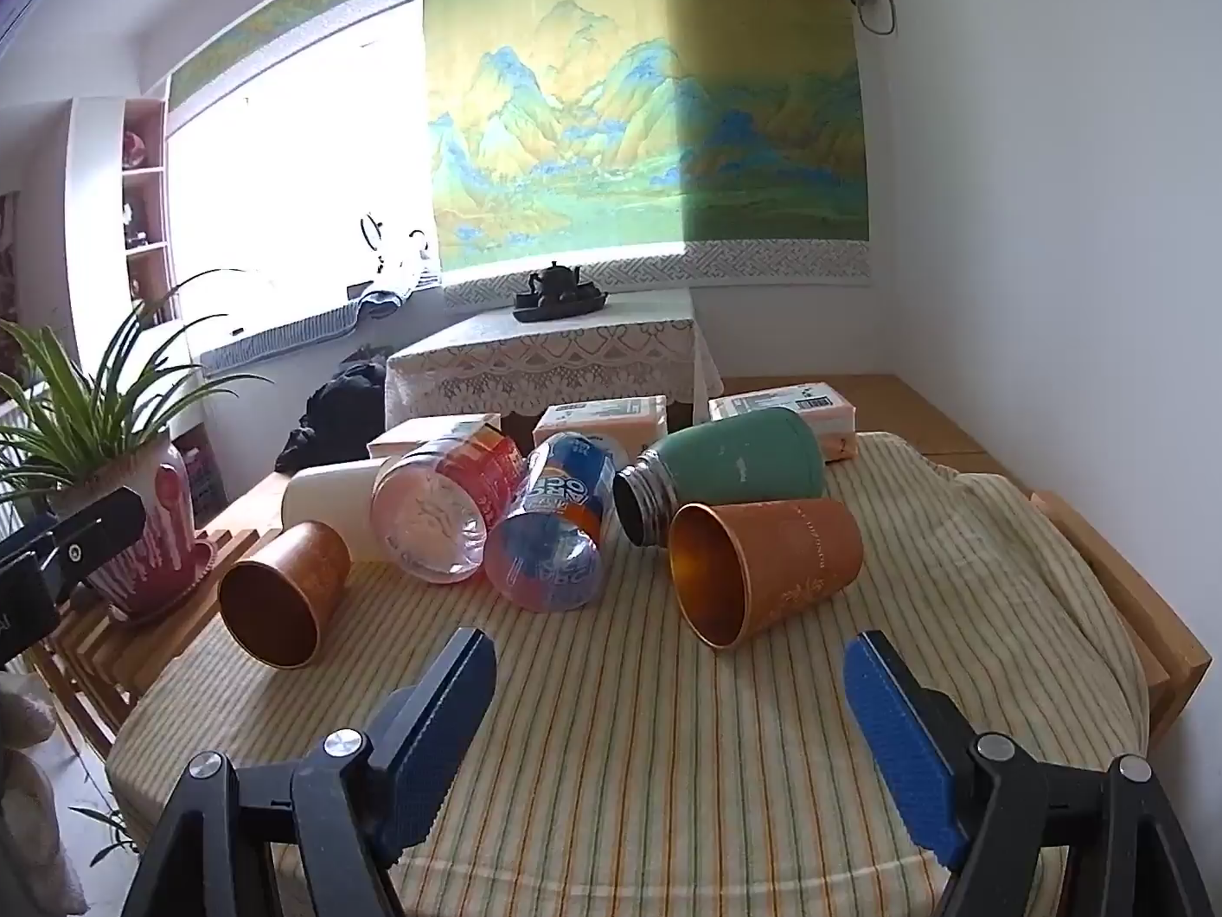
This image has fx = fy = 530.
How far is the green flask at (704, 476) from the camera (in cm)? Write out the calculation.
Actual size ≈ 13.3 cm
Opposite edges: (615, 504), (817, 442)
Size in the image = √((817 - 615)² + (504 - 442)²) = 211 px
Depth = focal length × actual size / size in the image = 530 × 13.3 / 211 = 33.4 cm
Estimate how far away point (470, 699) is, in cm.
9.3
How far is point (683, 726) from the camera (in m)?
0.219
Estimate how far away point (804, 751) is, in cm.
20.0
